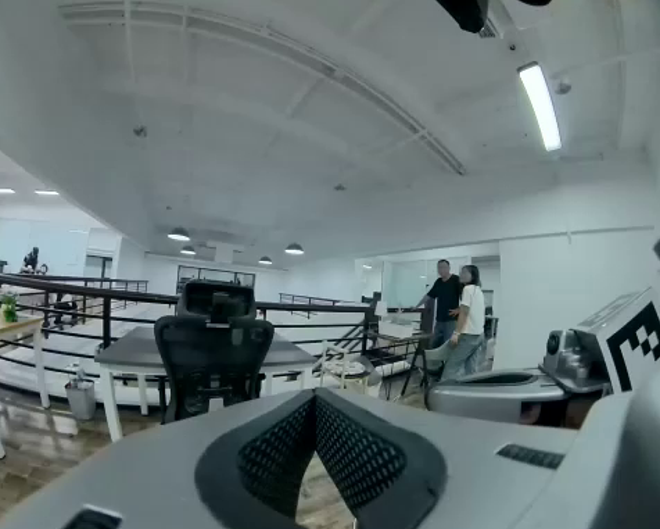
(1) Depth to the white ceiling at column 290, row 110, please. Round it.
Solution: 245 cm.
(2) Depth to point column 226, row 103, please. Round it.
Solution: 222 cm.
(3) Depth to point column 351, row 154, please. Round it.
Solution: 333 cm.
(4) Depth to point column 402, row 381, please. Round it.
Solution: 260 cm.
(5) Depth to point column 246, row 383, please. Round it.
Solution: 88 cm.
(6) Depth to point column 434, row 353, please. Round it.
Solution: 203 cm.
